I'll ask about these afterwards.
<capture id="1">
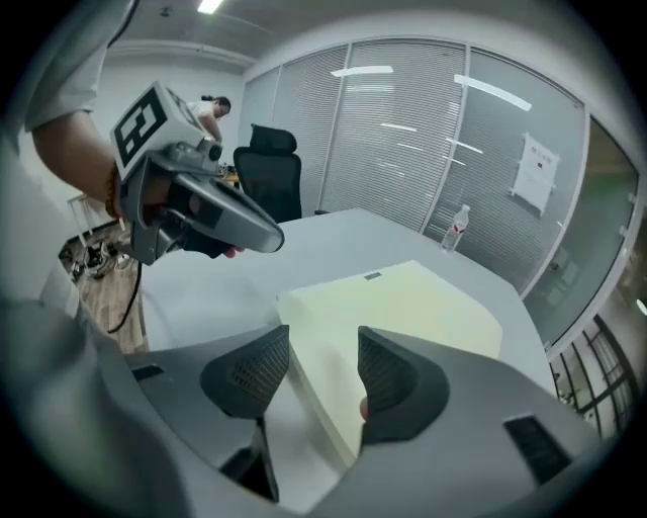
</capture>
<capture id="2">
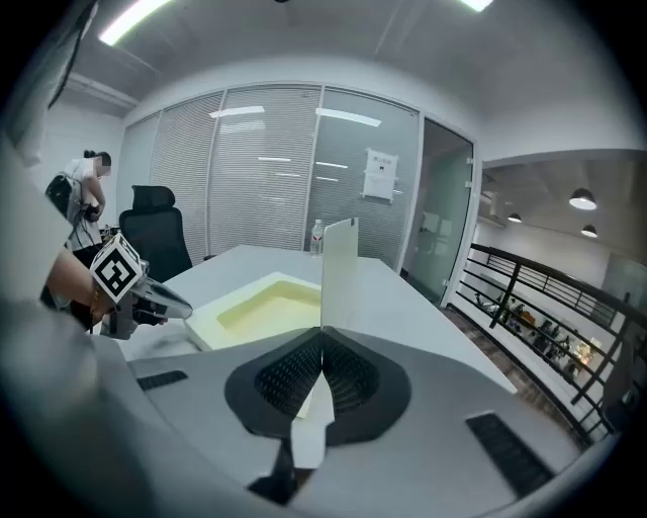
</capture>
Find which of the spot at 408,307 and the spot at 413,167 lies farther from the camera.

Farther: the spot at 413,167

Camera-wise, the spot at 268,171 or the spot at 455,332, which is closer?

The spot at 455,332 is closer to the camera.

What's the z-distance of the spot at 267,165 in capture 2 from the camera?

Approximately 126.8 centimetres.

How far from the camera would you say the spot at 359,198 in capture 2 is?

The spot at 359,198 in capture 2 sits about 139.8 centimetres away.

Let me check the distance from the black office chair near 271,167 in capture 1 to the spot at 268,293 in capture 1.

Estimated: 82.8 centimetres.

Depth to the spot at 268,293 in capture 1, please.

It's roughly 24.6 centimetres from the lens.

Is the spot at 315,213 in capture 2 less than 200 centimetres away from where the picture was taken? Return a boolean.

true

